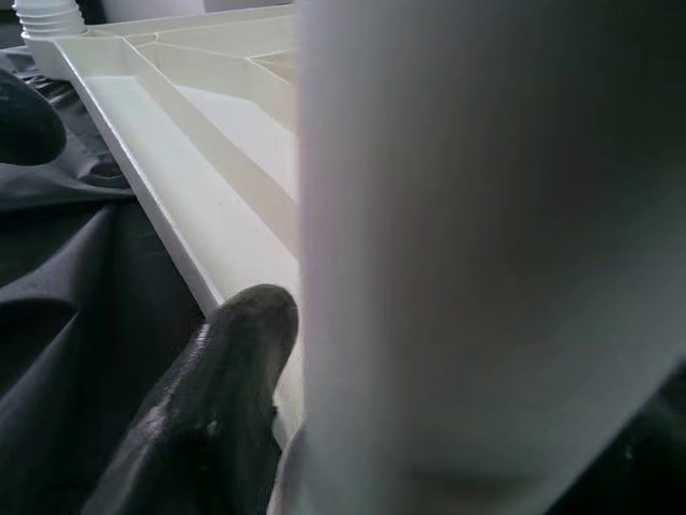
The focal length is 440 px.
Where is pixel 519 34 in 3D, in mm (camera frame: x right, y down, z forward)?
(25, -31, 62)

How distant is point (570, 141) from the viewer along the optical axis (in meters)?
0.062

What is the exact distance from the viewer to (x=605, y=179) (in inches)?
2.51

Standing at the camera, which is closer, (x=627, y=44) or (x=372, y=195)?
(x=627, y=44)

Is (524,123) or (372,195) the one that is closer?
(524,123)

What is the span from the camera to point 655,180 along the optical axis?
8.3cm

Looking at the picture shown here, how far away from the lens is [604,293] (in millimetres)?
82

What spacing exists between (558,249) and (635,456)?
0.035m

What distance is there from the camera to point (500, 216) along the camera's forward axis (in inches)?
2.84

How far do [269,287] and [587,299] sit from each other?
2.55 inches

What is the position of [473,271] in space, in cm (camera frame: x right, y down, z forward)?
(2.4, 0.4, 8.2)

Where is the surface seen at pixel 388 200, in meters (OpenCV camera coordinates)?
(0.009, -0.010, 0.087)

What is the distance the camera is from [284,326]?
85 mm

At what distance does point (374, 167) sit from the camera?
0.313 feet

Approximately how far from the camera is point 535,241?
0.259 feet

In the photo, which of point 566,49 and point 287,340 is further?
point 287,340

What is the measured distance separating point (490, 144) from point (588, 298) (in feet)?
0.128

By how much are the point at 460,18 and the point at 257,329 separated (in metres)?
0.060

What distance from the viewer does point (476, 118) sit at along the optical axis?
0.216 feet

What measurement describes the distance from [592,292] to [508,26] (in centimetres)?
5.0
